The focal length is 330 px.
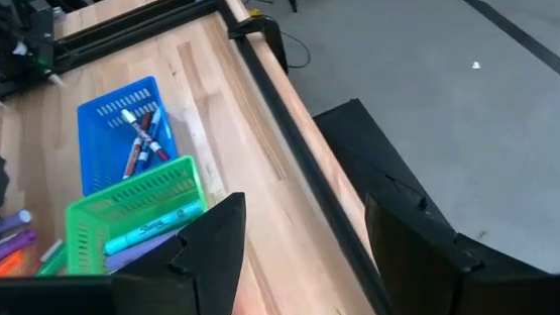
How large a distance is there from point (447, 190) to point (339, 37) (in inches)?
37.46

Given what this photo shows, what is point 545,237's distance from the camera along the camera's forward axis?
1.081 m

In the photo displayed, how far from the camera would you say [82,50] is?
58.0 centimetres

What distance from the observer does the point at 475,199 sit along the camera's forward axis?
117.8 centimetres

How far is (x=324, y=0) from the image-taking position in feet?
6.175

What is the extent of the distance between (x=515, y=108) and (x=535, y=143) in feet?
0.575

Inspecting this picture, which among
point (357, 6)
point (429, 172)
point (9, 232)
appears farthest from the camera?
point (357, 6)

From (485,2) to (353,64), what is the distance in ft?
2.618

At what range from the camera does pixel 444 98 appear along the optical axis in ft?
4.645

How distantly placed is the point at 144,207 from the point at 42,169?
0.643 ft

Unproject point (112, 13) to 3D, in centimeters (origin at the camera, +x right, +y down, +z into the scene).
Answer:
(-33.9, -29.1, 64.5)

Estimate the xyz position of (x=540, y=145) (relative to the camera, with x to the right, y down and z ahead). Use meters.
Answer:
(0.995, -0.045, 1.239)

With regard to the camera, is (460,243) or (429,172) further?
(429,172)

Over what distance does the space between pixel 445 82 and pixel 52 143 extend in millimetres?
1493

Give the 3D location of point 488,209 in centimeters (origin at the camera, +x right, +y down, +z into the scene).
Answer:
(73.7, 18.3, 115.3)

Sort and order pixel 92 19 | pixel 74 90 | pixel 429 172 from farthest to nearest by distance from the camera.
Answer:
pixel 429 172, pixel 92 19, pixel 74 90

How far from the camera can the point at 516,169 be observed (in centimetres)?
120.8

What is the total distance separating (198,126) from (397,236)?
1.354 ft

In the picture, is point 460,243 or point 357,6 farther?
point 357,6

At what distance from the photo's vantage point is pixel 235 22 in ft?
1.799

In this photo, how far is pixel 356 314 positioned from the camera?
1.036 feet

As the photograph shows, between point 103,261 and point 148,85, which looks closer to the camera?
point 103,261

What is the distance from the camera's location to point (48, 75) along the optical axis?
0.550 meters
